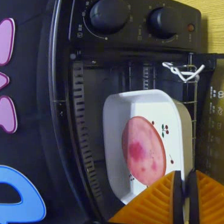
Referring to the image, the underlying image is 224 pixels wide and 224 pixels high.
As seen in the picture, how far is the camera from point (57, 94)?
0.173 metres

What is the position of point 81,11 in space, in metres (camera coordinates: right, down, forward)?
(-0.035, -0.099, 0.157)

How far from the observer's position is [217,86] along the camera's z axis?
0.701ft

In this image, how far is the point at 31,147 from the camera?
1.995 feet

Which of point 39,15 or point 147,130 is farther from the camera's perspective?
point 39,15

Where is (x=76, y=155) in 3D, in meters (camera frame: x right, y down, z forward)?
(-0.037, 0.047, 0.190)

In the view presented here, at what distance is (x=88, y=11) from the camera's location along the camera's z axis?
0.522ft

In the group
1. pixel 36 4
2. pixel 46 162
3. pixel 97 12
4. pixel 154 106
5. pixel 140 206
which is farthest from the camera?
pixel 46 162

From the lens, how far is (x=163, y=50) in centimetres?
19.6

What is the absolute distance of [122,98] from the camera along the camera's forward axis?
0.759 ft

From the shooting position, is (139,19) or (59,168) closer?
(139,19)

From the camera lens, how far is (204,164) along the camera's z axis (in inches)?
10.22

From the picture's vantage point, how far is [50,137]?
2.043 feet

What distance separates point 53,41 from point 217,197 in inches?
7.15

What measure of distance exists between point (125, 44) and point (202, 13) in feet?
0.446

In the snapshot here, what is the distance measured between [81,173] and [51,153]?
47.9cm

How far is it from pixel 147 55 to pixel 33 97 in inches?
18.95
